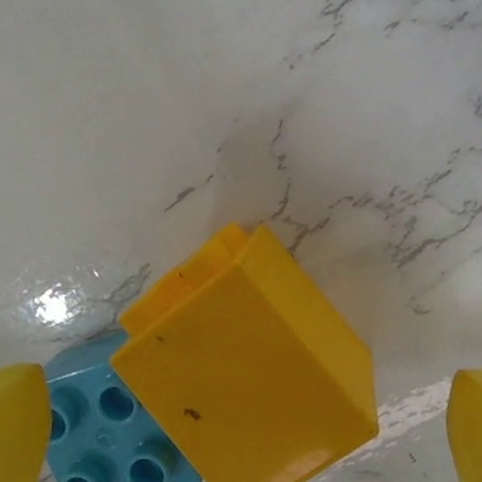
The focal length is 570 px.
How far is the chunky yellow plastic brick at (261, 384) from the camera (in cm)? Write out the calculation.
Physical span ≈ 4.5 cm
Edge pixels: (170, 273), (328, 465)
Span in the image = √((328 - 170)² + (465 - 273)²) = 249 px
Distance = focal length · physical span / span in the image = 570 · 4.5 / 249 = 10.3 cm
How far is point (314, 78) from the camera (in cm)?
12.0
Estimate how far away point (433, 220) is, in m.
0.120
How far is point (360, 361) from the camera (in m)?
0.114
